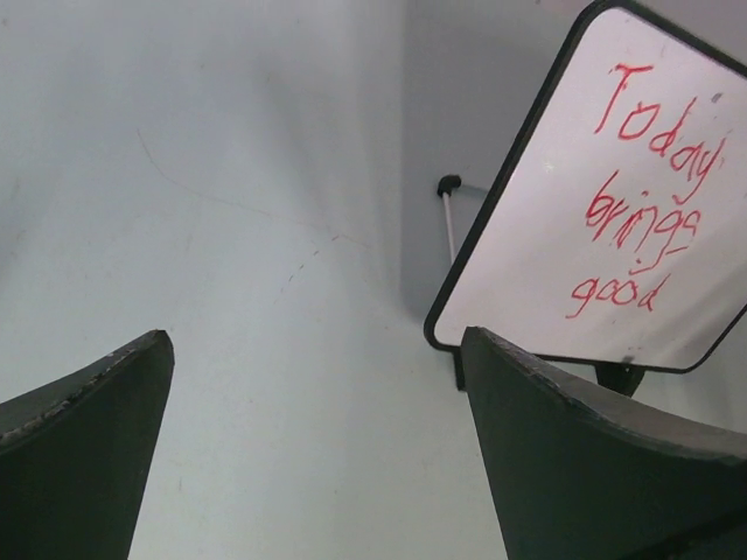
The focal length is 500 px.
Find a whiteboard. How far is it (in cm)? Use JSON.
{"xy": [643, 222], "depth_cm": 31.9}
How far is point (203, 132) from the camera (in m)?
0.318
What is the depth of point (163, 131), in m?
0.306
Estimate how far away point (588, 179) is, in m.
0.285
